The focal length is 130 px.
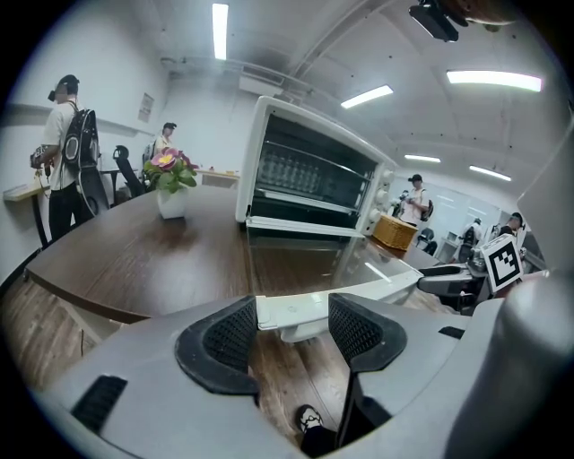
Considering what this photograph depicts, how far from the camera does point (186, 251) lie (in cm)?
17.7

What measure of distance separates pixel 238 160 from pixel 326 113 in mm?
2611

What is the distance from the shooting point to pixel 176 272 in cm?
13.7

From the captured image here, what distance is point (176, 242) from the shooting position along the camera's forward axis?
187mm

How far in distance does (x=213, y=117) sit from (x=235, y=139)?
2.590 ft

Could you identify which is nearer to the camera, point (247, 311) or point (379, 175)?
point (247, 311)

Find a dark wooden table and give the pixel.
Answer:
(135,252)

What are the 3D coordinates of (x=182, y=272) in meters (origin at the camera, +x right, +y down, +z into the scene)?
(-0.138, 0.055, 0.141)

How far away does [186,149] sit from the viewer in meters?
2.516

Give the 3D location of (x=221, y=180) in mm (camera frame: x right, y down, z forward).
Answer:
(-1657, -1125, 2890)

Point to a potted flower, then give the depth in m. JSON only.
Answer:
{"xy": [171, 184], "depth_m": 0.204}

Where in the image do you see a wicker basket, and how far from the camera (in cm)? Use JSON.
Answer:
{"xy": [395, 232], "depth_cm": 42.0}

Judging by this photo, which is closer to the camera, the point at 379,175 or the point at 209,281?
the point at 209,281

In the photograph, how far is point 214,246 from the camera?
209mm

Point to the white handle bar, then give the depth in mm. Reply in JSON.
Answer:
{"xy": [291, 307], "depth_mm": 97}

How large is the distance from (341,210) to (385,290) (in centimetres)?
27.6

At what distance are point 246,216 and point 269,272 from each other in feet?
0.469

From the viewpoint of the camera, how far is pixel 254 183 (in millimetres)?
255

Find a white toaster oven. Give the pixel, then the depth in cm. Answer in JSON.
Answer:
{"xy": [309, 175], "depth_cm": 52.4}

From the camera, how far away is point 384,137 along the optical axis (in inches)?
139.84

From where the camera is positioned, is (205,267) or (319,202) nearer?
(205,267)

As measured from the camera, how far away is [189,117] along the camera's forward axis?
2.228 metres
